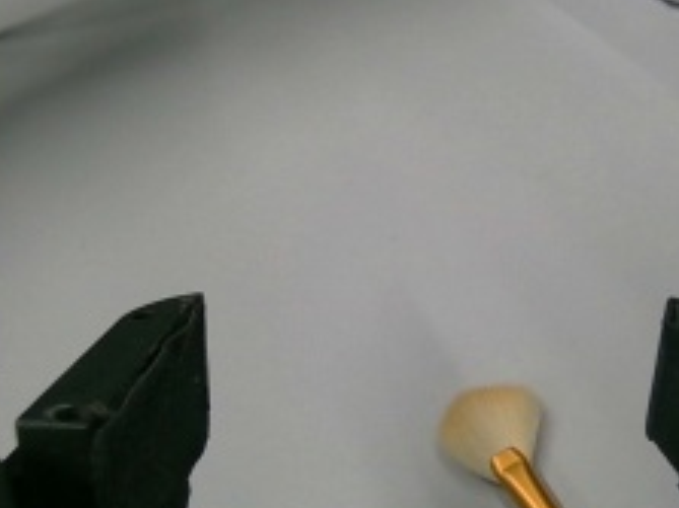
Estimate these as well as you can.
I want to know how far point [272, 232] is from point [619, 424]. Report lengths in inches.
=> The distance is about 5.5 in.
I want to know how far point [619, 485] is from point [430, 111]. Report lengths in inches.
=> The distance is about 6.4 in.
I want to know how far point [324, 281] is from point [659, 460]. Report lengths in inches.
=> The distance is about 4.6 in.
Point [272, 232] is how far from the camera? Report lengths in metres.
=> Depth: 0.250 m.
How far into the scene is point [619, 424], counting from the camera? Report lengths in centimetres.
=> Depth: 16.7 cm.
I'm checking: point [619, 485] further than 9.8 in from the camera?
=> no
